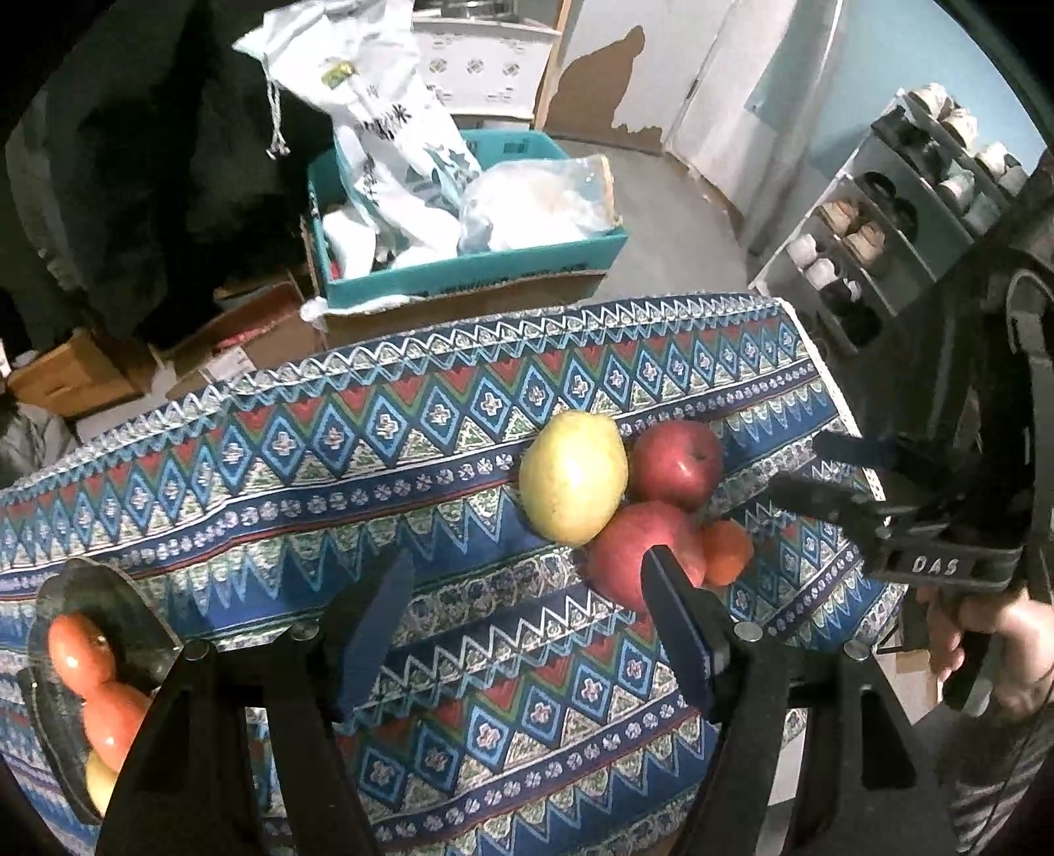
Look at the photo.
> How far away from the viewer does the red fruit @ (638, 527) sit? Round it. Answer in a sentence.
The red fruit @ (638, 527) has a depth from the camera of 22 cm.
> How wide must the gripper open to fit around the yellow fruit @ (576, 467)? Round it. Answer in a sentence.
The real-world width of the yellow fruit @ (576, 467) is close to 6 cm.
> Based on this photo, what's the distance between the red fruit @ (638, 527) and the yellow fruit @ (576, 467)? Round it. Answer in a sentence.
The direct distance between the red fruit @ (638, 527) and the yellow fruit @ (576, 467) works out to 5 cm.
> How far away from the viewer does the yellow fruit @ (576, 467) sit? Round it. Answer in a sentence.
Measured from the camera, the yellow fruit @ (576, 467) is 22 cm away.
